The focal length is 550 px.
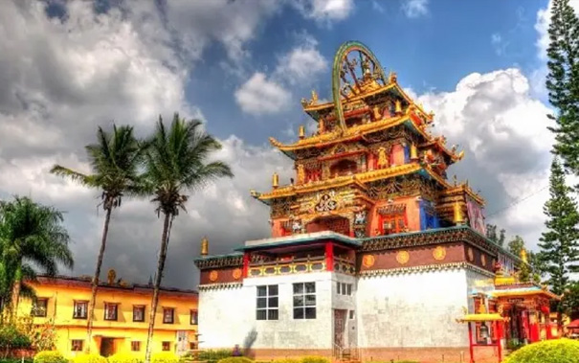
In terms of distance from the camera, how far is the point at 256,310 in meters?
33.9

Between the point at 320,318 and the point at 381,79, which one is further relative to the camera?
the point at 381,79

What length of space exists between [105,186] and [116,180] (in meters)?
0.74

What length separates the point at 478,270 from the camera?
105 ft

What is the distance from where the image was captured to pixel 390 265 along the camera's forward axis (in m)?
33.1

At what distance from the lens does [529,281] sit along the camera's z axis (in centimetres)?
3475

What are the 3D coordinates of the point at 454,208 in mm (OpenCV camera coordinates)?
(11525, 1876, 38719)

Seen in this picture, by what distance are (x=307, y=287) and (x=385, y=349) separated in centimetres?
570

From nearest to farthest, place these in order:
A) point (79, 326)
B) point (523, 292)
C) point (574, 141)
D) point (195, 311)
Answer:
1. point (523, 292)
2. point (574, 141)
3. point (79, 326)
4. point (195, 311)

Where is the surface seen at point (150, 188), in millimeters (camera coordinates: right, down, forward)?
(-7128, 344, 28406)

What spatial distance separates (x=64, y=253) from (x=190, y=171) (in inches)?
449

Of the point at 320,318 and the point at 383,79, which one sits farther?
the point at 383,79

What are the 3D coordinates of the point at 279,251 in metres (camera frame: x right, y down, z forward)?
(-0.63, 4.59, 36.31)

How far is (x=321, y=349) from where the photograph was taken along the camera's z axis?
30.8 meters

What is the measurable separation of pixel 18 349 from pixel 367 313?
20.3 m

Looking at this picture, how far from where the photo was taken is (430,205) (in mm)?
37344

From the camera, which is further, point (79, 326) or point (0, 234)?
point (79, 326)

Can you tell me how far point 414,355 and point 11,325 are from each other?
22739mm

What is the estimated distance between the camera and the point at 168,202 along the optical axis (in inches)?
1083

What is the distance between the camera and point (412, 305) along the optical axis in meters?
31.6

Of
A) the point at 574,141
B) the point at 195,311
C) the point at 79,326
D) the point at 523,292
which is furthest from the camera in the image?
the point at 195,311

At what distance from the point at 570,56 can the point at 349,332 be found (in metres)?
21.9

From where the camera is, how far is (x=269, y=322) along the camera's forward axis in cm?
3331
